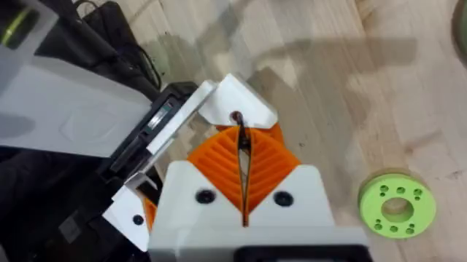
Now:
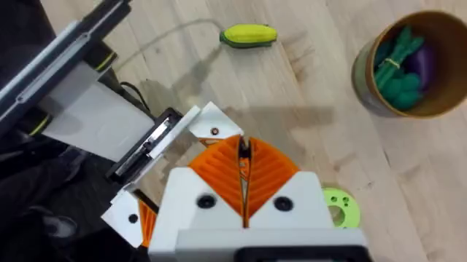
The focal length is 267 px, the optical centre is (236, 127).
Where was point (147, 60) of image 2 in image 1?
[164, 7]
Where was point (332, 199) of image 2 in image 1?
[398, 189]
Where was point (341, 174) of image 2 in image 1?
[415, 158]
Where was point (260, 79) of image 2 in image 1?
[310, 28]
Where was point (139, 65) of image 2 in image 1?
[155, 13]
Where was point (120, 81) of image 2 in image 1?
[135, 35]
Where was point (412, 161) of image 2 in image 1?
out of view
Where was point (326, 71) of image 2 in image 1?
[410, 13]
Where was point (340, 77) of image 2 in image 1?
[431, 21]
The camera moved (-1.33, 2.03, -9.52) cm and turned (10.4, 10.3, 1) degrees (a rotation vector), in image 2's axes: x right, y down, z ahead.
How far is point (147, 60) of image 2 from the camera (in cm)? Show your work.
Same point in image 1: (164, 7)
Lens distortion: small
With the camera's turn undone = (164, 7) rotated by (-10.4, -10.3, -1) degrees = (114, 57)
Parallax in x = 114 - 147 = -33 px
Pixels from centre = 114 - 236 = -122 px
Depth = (focal length × move right - pixels from centre × move ahead) / parallax = (267 × (-1.33) - (-122) × (-9.52)) / (-33) = (-355.11 - 1161.44) / (-33) = -1516.55 / (-33) = 46.0 cm
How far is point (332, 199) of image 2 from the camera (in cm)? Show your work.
Same point in image 1: (398, 189)
Lens distortion: small
With the camera's turn undone = (398, 189) rotated by (-10.4, -10.3, -1) degrees = (347, 232)
Parallax in y = 232 - 199 = 33 px
Pixels from centre = 232 - 127 = 105 px
Depth = (focal length × move down - pixels from centre × move ahead) / parallax = (267 × 2.03 - 105 × (-9.52)) / 33 = (542.01 - (-999.6)) / 33 = 1541.61 / 33 = 46.7 cm
